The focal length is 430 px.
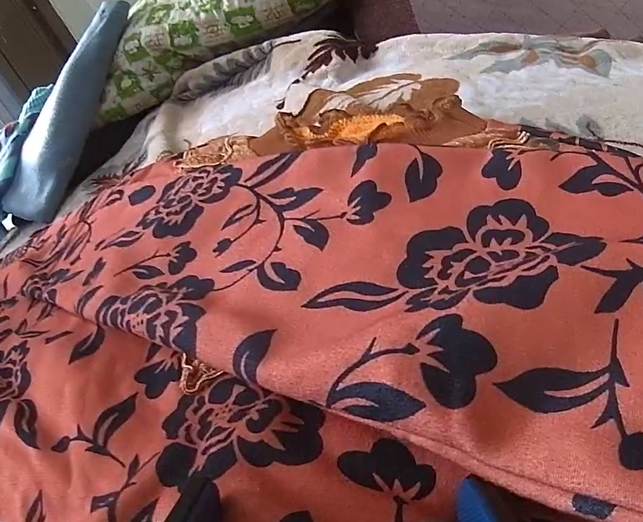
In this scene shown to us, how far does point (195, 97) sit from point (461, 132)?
422 millimetres

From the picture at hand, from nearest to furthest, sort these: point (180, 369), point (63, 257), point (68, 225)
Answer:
point (180, 369)
point (63, 257)
point (68, 225)

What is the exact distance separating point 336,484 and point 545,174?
15.5cm

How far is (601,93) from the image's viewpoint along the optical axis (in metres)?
0.25

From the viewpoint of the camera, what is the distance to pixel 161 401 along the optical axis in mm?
168

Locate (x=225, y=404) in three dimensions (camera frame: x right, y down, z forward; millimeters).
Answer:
(-37, 53, 155)

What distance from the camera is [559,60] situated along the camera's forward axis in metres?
0.31

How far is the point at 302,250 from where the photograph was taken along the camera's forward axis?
7.59 inches

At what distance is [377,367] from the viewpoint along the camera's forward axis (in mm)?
120

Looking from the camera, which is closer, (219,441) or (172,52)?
(219,441)

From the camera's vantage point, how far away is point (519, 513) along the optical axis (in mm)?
84

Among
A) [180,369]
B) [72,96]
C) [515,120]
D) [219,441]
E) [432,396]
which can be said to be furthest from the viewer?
[72,96]

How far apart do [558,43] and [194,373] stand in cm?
41.6

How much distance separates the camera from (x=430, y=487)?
0.10 meters

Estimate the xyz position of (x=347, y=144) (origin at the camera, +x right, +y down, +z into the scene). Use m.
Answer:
(0.014, -0.068, 0.242)

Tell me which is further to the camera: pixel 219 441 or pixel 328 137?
pixel 328 137

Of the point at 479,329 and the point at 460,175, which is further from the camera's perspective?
the point at 460,175

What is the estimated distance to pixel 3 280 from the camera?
328mm

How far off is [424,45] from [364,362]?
0.39 meters

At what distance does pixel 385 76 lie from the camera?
37.8cm

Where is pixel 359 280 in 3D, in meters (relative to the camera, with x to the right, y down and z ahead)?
(0.014, 0.008, 0.166)

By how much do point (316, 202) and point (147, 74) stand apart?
45.1 centimetres

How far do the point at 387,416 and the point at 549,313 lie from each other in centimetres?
5.8
